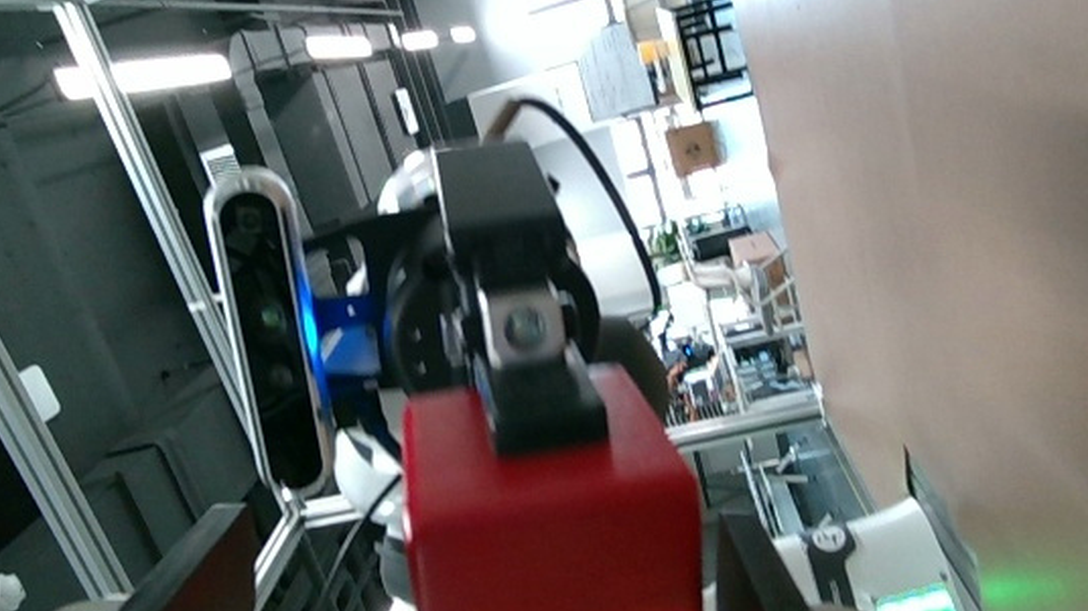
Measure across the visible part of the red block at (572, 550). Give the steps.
Physical size ≈ 5.7 cm
Endpoints: (410, 572), (698, 533)
Apparent size = √((698 − 410)² + (572 − 533)²) = 291 px
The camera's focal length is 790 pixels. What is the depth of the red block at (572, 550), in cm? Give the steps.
Distance = focal length × physical size / apparent size = 790 × 5.7 / 291 = 15.5 cm
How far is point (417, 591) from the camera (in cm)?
15.5
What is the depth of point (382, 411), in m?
0.292
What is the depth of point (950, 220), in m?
0.605
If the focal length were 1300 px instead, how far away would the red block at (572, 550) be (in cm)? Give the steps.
Distance = focal length × physical size / apparent size = 1300 × 5.7 / 291 = 25.5 cm
